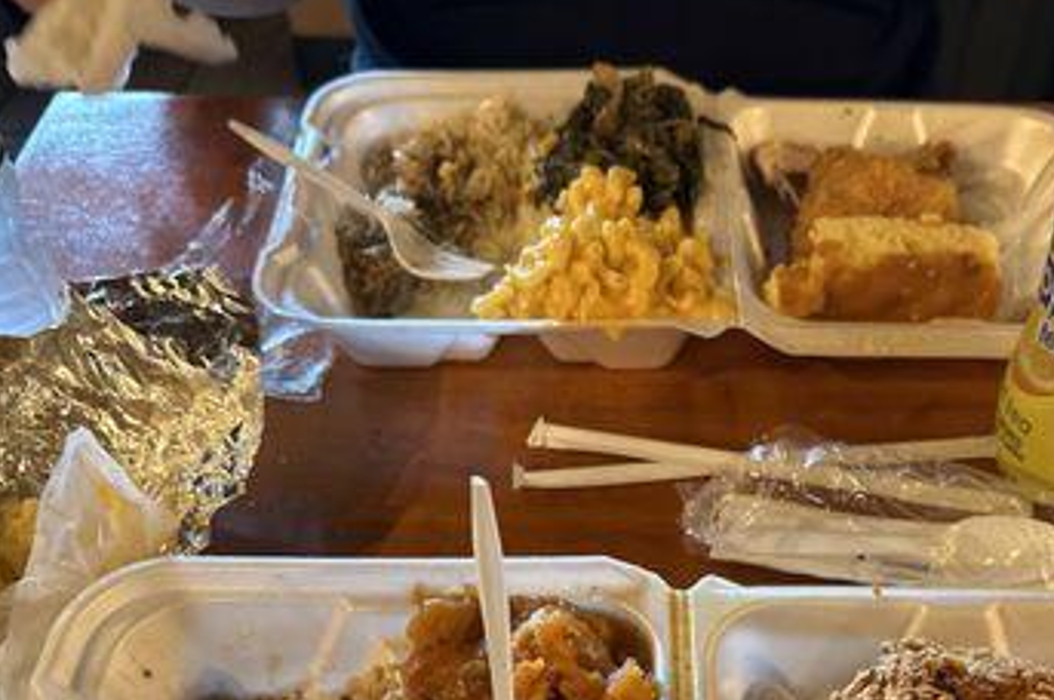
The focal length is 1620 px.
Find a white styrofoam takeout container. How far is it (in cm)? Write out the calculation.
Location: (717, 213)
Opposite edges: (268, 231), (1049, 158)
Span in the image = sqrt((1049 - 268)**2 + (231 - 158)**2) = 784 px
Actual span ~ 37.0 cm
Depth = focal length * actual span / span in the image = 1620 * 37.0 / 784 = 76.5 cm
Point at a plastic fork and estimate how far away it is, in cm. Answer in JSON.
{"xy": [499, 652], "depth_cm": 50.0}
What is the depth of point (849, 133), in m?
0.80
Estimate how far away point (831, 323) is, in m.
0.69
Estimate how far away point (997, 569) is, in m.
0.61
